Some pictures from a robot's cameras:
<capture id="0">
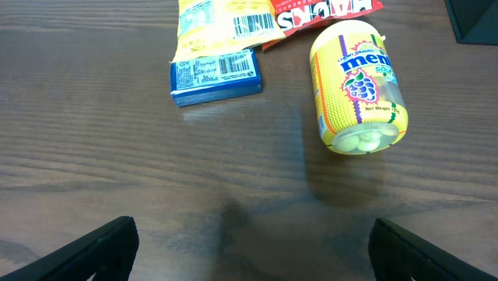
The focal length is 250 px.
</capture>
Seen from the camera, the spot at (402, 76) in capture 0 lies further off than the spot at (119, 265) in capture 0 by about 14.4cm.
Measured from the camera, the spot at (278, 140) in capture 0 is 20.6cm away.
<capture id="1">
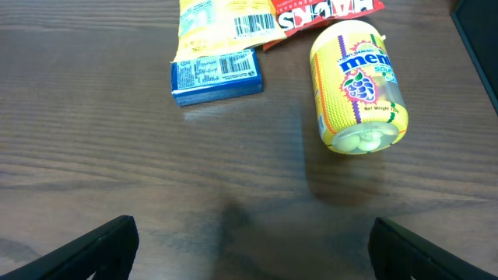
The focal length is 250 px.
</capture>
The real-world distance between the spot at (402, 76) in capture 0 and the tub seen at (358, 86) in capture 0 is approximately 10.5cm.
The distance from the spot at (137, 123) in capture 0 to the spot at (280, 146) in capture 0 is 12.9cm.
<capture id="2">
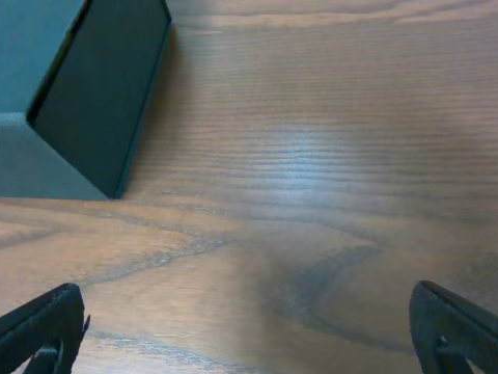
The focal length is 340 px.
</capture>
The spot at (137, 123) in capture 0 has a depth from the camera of 22.5cm.
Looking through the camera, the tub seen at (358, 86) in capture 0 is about 15.7cm away.
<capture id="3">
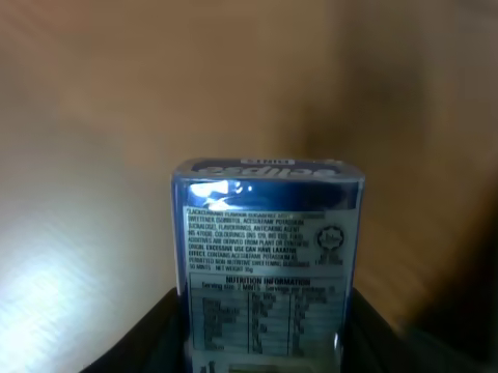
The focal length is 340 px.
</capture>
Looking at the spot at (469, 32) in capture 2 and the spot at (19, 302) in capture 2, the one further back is the spot at (469, 32) in capture 2.
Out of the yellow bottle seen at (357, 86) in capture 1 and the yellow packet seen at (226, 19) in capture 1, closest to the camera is the yellow bottle.
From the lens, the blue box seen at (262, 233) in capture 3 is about 6.6cm away.
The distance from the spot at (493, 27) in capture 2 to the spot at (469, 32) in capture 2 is 1.7cm.
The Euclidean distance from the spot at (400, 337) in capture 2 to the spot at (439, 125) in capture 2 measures 13.0cm.
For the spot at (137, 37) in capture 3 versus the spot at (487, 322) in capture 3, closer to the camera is the spot at (137, 37) in capture 3.
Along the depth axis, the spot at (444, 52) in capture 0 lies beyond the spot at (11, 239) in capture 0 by 5.6cm.
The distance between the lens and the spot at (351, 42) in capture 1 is 17.5cm.
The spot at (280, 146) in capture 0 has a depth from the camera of 20.4cm.
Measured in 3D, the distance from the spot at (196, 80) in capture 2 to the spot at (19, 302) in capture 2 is 18.8cm.
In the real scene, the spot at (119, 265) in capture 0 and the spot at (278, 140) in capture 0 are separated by 14.5cm, point to point.
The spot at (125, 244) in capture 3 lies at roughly 22.0cm from the camera.
